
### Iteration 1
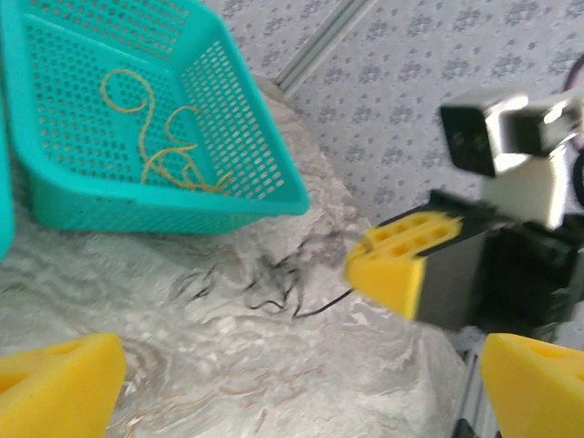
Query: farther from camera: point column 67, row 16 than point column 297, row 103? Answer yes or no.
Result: no
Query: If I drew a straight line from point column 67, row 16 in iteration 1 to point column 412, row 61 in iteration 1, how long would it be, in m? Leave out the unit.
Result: 0.594

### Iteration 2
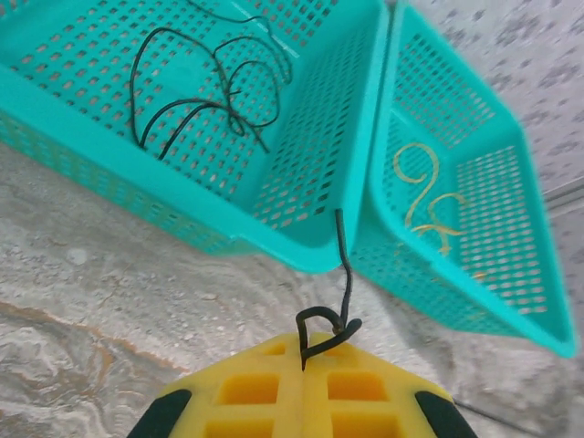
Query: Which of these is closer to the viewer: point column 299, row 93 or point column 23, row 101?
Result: point column 23, row 101

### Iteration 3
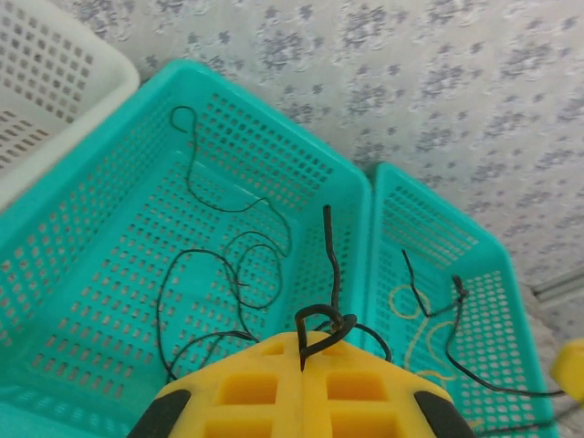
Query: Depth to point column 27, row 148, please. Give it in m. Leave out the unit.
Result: 0.339
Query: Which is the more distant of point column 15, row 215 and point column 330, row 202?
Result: point column 330, row 202
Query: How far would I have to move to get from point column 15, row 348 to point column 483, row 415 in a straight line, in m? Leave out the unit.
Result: 0.481
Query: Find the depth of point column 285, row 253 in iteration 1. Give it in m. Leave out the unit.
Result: 0.485
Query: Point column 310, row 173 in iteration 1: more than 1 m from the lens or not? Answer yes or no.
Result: no
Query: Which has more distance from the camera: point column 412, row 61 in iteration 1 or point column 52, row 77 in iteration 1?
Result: point column 412, row 61 in iteration 1
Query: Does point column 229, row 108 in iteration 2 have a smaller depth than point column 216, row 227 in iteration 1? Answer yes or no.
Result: yes
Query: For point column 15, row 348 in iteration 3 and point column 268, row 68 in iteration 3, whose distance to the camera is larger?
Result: point column 268, row 68 in iteration 3
